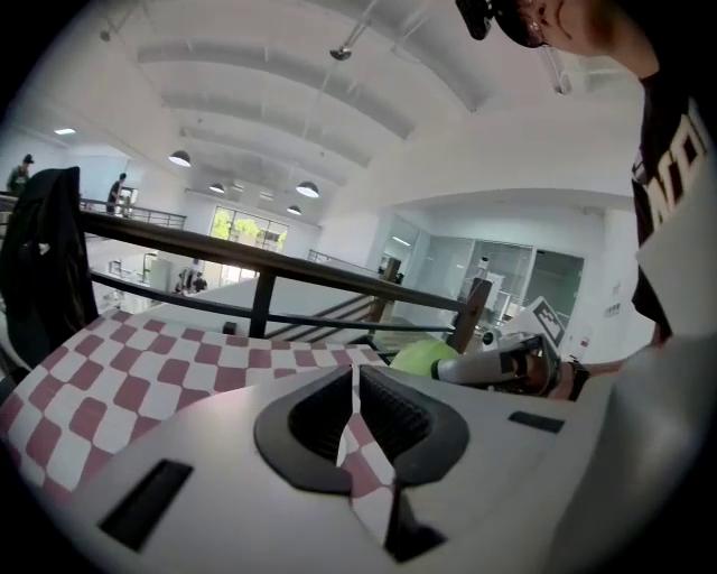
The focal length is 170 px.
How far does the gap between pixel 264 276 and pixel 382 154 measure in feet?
14.106

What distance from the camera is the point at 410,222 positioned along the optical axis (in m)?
4.075

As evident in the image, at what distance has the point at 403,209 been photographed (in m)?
3.037

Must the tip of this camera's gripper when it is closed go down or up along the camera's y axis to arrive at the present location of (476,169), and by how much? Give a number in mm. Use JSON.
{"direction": "up", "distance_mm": 1404}

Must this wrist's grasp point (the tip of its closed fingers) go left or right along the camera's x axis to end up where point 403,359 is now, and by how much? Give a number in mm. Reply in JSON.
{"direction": "right", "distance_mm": 39}

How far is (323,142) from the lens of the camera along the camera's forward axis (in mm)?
3374

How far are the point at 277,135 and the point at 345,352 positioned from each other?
5.171 metres

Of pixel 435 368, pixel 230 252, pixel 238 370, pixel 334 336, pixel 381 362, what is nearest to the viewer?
pixel 435 368

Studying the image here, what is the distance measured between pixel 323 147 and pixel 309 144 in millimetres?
421

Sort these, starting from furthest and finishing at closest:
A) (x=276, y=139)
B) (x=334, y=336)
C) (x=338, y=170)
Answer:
(x=338, y=170) → (x=276, y=139) → (x=334, y=336)

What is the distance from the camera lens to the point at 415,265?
14.451ft

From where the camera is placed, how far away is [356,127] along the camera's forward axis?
2.754 metres

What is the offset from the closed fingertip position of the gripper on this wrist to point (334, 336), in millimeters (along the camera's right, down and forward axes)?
(-352, 702, 2268)

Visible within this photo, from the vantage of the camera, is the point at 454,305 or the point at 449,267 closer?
the point at 454,305

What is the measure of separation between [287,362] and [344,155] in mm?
4761

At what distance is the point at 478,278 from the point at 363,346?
130.8 cm

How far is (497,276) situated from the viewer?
9.017 feet

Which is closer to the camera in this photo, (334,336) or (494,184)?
(494,184)

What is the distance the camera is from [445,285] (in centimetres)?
385.7

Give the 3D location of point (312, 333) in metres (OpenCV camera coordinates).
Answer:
(-0.619, 0.654, 2.179)

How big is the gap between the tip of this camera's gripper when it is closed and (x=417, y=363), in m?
0.064

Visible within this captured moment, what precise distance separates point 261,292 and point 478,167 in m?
2.424

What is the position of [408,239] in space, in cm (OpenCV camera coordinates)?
(134.3, -122.0, 434.3)

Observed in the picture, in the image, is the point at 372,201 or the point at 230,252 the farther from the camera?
the point at 372,201

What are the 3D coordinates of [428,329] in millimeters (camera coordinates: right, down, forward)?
(492, 310, 1114)

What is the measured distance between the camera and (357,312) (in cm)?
253.4

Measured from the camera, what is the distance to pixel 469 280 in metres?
3.332
